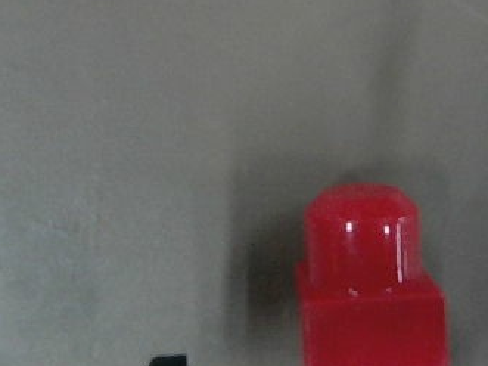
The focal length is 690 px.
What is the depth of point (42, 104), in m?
0.164
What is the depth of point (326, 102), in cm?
17.2
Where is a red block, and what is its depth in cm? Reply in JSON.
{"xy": [372, 303], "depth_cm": 14.6}
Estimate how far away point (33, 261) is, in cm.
16.7
